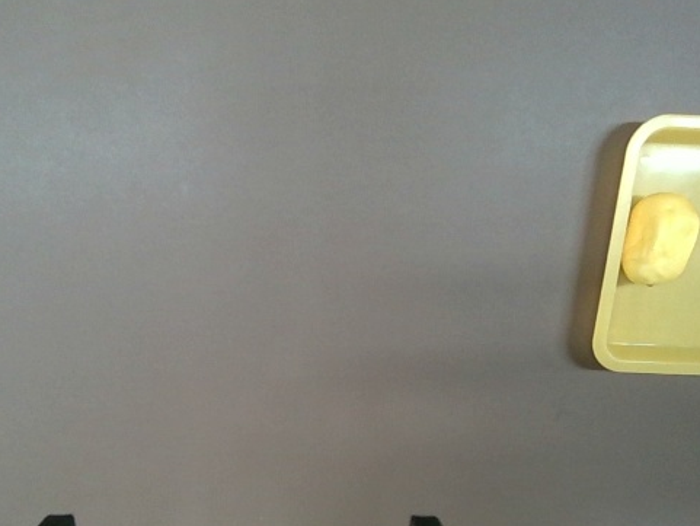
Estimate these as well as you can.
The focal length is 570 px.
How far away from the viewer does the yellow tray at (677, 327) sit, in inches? 24.2 in
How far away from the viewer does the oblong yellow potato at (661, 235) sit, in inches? 21.7 in
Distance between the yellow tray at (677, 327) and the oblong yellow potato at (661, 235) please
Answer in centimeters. 12.6 cm
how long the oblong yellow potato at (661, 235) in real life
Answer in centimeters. 9.2 cm
